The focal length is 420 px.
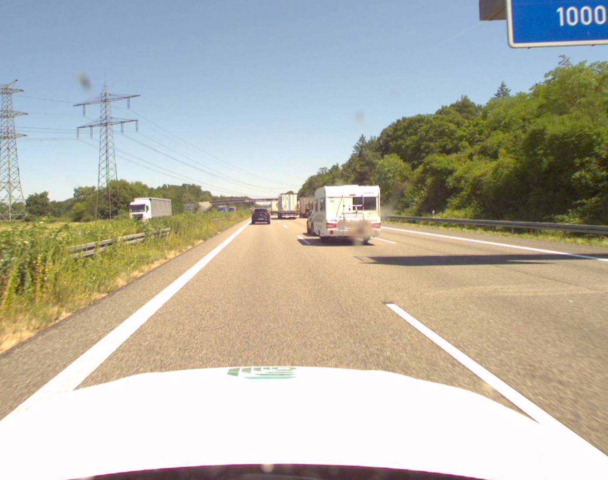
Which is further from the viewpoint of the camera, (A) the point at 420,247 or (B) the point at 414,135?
(B) the point at 414,135

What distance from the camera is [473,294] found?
7826mm

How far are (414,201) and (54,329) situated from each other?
49.0 meters

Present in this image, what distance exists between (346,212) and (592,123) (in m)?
16.4

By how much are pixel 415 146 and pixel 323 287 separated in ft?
221

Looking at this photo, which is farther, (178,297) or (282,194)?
(282,194)

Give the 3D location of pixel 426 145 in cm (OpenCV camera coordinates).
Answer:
(1797, -1416, 6521)

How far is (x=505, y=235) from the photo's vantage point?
24033 millimetres

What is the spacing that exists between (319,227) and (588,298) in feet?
42.5

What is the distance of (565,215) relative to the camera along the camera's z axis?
79.2ft

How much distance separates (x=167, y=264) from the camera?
39.2 feet

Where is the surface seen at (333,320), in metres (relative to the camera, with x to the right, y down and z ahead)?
(0.36, 1.07, 5.93)

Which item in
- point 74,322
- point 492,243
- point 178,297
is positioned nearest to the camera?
point 74,322

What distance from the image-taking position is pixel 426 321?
596 cm

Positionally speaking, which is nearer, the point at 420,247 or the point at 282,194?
the point at 420,247

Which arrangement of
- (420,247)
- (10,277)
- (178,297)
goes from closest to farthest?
(10,277)
(178,297)
(420,247)

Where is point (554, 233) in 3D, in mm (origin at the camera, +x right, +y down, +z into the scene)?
(12854, -419, 23877)

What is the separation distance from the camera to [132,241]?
1366cm

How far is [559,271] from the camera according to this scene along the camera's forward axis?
34.8 feet

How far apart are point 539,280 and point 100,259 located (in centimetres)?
959

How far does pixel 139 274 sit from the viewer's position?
33.1 ft

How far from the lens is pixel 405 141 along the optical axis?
266 feet

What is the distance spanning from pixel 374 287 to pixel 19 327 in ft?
19.7
